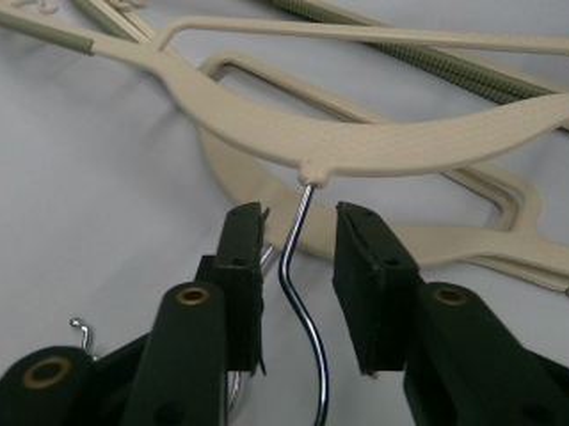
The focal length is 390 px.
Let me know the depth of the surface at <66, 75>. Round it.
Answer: 7 inches
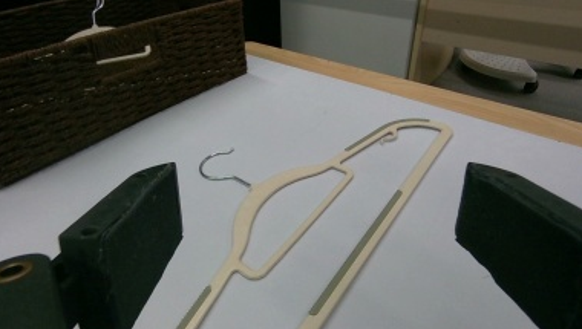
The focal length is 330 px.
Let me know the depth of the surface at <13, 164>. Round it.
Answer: 14 inches
